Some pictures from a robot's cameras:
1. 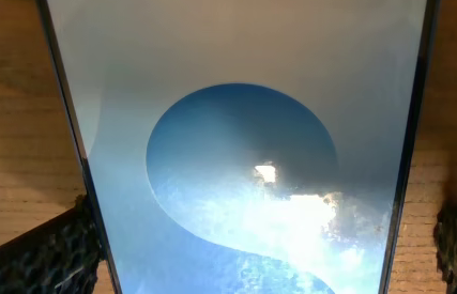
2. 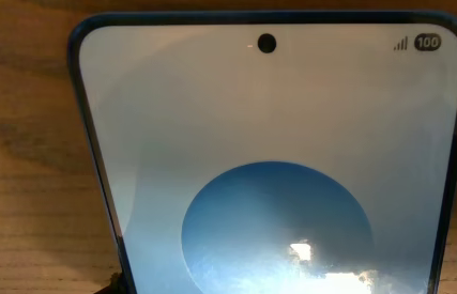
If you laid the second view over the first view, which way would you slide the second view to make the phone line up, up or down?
up
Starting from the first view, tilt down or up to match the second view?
up
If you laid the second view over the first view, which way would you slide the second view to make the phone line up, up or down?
up
